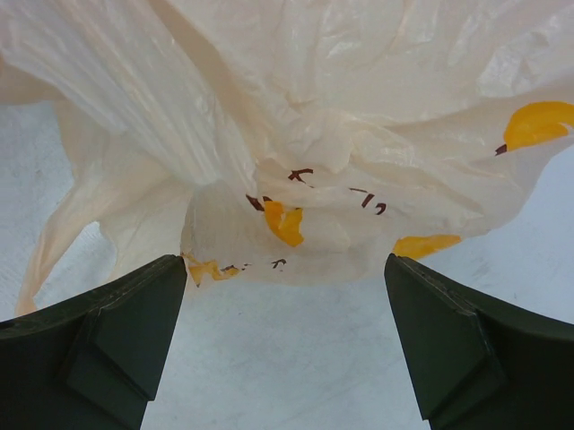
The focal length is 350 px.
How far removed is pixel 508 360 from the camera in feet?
0.23

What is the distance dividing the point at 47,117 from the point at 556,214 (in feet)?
1.91

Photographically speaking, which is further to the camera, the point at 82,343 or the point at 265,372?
the point at 265,372

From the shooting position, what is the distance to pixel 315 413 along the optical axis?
1.282ft

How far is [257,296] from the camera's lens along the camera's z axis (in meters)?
0.38

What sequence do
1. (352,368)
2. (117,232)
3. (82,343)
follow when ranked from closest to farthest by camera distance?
(82,343) → (117,232) → (352,368)

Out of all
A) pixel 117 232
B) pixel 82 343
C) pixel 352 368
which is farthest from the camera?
pixel 352 368

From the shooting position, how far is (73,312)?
0.08m

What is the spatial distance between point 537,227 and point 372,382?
0.27m

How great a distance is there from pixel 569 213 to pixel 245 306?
1.314 ft

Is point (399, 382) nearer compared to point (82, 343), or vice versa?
point (82, 343)

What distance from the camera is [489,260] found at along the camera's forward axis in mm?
411

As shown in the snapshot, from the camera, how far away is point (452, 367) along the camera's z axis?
90 mm

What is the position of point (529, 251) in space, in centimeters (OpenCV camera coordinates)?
(29.1, 4.5, 41.6)

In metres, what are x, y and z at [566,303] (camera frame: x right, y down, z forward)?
(0.340, 0.108, 0.422)

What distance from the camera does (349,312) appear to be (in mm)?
394

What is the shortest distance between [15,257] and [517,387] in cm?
43.1

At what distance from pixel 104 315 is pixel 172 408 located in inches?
13.71

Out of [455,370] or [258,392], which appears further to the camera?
[258,392]

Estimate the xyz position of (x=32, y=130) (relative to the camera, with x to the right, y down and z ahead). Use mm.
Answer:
(-258, -85, 356)

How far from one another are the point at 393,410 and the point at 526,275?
0.737 ft

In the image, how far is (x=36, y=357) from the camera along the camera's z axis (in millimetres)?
67

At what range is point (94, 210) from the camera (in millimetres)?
346
